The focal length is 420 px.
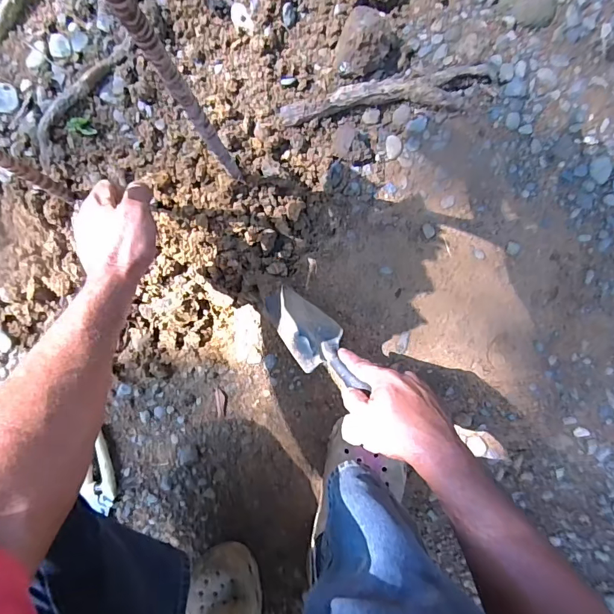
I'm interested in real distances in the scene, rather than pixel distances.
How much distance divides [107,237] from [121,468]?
1.158 ft

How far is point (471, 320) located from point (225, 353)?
34.2 centimetres

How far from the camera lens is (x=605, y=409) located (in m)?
0.560

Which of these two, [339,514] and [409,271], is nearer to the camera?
[339,514]

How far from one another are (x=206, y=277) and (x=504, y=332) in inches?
16.18

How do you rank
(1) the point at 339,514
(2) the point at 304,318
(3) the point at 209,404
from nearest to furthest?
(1) the point at 339,514, (2) the point at 304,318, (3) the point at 209,404

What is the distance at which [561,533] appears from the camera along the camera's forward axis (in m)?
0.568

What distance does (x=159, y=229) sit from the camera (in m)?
0.537

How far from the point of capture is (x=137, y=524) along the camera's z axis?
0.580m

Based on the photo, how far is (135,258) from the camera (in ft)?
1.268

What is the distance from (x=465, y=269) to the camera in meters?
0.564

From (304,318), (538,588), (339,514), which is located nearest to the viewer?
(538,588)

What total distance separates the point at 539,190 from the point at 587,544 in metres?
0.480

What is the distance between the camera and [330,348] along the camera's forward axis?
488mm

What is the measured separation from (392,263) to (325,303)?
0.106 m

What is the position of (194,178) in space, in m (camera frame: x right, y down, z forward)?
(-0.142, -0.162, 0.526)

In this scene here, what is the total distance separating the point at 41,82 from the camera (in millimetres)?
539

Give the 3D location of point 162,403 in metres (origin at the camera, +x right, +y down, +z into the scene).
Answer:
(-0.200, 0.134, 0.582)

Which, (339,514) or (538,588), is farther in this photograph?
(339,514)

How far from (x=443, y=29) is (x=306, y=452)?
0.582 meters

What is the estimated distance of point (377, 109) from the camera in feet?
1.800

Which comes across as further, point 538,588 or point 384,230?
point 384,230

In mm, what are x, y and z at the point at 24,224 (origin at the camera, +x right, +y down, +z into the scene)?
(-360, -105, 534)
